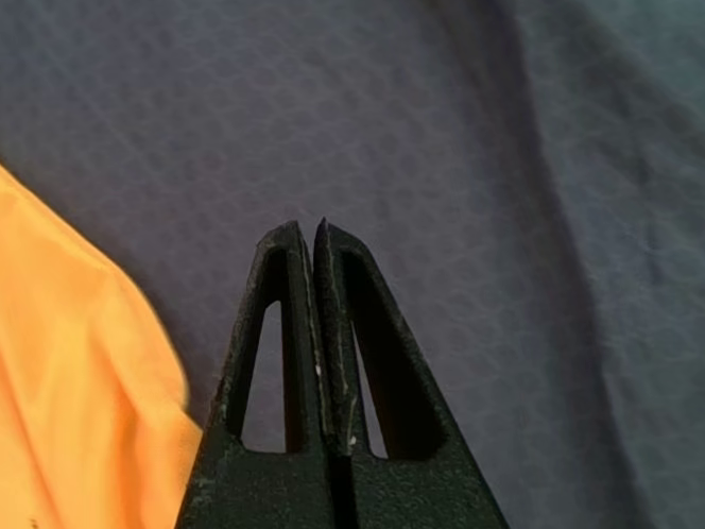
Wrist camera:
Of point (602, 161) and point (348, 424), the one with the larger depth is point (602, 161).
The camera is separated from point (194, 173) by 8 inches.
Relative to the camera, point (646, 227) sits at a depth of 7 inches.
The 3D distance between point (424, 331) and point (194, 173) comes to 3 inches.
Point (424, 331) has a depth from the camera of 8 inches.
